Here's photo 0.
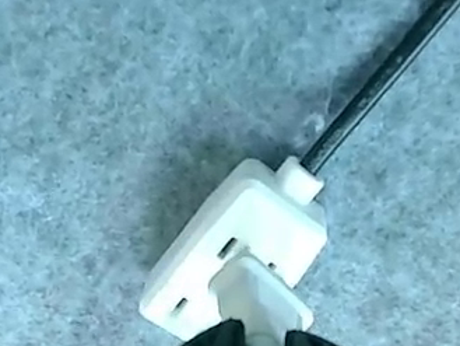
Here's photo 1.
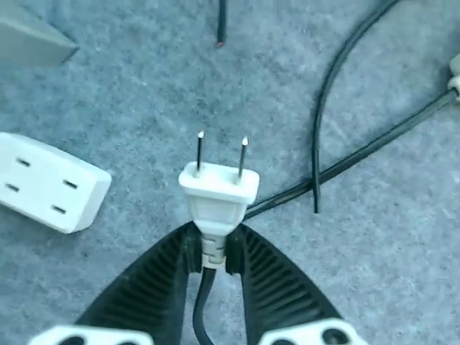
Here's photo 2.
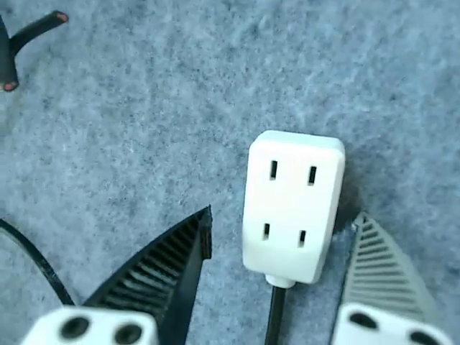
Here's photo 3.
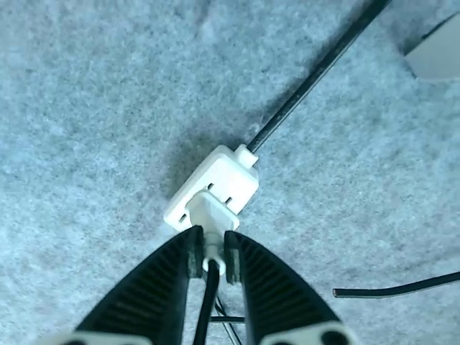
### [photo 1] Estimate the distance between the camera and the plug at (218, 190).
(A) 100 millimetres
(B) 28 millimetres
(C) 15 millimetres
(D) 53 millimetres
A

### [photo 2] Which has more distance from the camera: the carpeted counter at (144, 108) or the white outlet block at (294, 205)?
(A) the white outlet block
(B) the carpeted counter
B

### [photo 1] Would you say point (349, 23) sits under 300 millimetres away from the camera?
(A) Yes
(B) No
A

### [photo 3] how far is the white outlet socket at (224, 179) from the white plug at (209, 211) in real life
22 millimetres

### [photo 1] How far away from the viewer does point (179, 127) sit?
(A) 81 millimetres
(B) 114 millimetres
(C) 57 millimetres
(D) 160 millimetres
D

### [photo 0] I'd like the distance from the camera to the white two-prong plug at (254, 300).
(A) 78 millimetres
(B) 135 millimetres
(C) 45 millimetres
B

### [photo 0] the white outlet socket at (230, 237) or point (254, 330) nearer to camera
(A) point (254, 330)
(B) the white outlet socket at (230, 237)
A

